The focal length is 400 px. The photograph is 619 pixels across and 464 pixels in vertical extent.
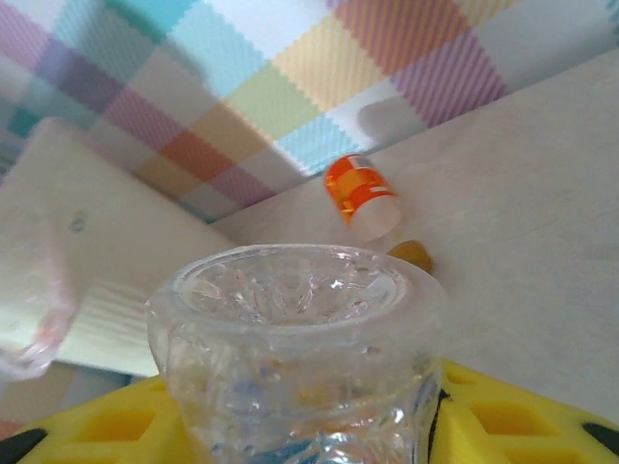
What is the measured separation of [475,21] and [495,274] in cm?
21.7

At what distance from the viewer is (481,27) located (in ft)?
1.133

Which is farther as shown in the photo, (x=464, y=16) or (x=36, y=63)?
(x=36, y=63)

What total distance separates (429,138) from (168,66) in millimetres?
303

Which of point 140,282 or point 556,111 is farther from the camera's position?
point 140,282

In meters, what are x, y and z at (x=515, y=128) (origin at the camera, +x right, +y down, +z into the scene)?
(0.188, -0.095, 0.362)

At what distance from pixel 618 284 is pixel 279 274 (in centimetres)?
25.3

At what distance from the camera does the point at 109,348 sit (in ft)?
1.428

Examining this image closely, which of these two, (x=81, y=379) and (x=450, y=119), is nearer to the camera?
(x=450, y=119)

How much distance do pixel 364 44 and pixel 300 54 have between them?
66 mm

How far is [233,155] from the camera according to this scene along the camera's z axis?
1.846 feet

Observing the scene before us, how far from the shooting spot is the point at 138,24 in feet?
1.321

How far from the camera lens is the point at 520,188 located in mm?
330

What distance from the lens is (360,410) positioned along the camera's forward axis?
56 mm

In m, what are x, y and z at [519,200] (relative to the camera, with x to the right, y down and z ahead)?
(0.173, -0.026, 0.326)

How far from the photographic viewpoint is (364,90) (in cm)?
42.5

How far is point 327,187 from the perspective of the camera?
429 mm

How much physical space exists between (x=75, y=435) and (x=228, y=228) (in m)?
0.625

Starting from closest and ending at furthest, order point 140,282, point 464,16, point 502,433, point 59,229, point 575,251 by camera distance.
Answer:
point 502,433 < point 575,251 < point 464,16 < point 59,229 < point 140,282

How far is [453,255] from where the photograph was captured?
346 mm

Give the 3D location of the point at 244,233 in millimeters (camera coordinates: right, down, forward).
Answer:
(-105, 2, 634)

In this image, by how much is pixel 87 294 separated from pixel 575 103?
0.480 meters

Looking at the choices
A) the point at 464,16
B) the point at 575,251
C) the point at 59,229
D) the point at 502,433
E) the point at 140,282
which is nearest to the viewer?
the point at 502,433
